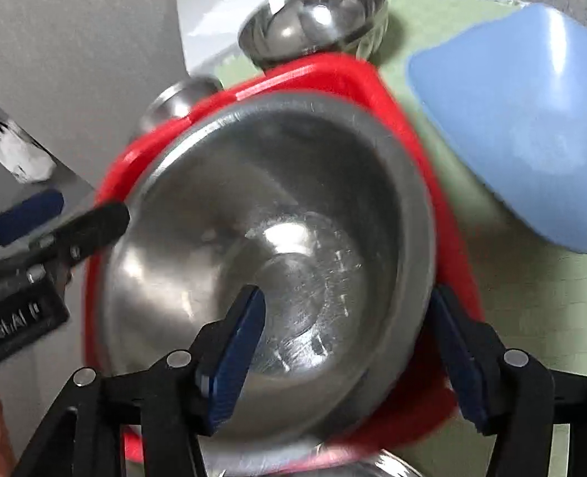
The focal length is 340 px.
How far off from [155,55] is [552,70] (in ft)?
5.812

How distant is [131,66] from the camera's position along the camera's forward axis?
4.823 ft

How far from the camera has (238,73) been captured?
366 millimetres

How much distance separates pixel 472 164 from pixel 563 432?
0.185 metres

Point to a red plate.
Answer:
(389, 113)

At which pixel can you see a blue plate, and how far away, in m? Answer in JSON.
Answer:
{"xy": [552, 126], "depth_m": 0.191}

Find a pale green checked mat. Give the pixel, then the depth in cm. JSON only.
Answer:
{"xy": [547, 271], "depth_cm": 16.5}

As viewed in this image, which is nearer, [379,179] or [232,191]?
[379,179]

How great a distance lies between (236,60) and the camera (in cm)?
38.1

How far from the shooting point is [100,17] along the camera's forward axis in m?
1.191

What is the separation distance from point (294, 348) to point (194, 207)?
0.314 ft

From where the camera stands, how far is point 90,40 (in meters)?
1.260

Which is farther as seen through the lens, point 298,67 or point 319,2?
point 319,2

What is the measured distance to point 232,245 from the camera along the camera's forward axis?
20.5 centimetres

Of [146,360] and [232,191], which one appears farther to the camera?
[232,191]

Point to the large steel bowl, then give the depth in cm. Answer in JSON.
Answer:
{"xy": [263, 237], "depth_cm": 20.2}

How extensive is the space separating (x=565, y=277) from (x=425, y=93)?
0.156 meters

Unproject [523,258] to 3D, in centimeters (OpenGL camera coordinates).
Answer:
(13.9, -1.6, -17.4)

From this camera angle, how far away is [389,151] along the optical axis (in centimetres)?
12.4

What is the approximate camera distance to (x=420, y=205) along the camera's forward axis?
0.111 meters

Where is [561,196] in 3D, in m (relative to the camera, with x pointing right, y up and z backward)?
(0.175, 0.024, -0.174)
